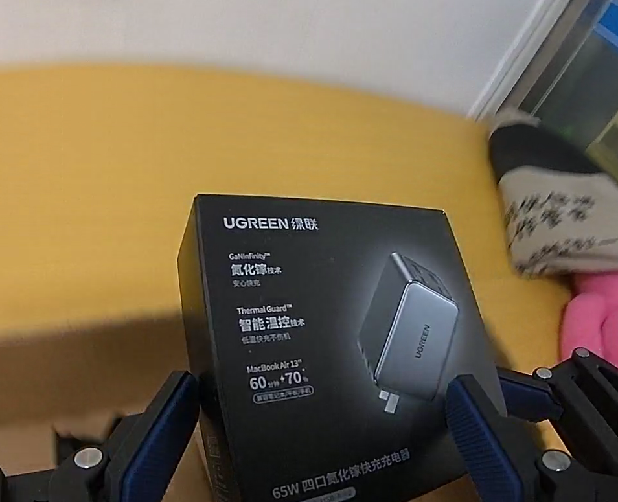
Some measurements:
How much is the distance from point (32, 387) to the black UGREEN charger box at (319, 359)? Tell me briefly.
About 147mm.
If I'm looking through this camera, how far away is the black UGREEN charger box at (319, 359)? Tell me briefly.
Roughly 98mm from the viewpoint.
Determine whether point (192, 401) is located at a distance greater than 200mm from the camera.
No.
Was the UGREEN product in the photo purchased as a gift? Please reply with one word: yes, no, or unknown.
Unknown
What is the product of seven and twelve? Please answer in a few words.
The product is eighty-four.
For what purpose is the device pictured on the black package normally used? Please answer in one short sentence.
It is normally used to charge electronic devices such as phones and laptops.
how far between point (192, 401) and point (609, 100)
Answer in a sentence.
That's roughly 873mm.
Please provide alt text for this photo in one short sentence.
A black UGREEN package is positioned between two dark gripper fingers, with a yellow surface behind it.
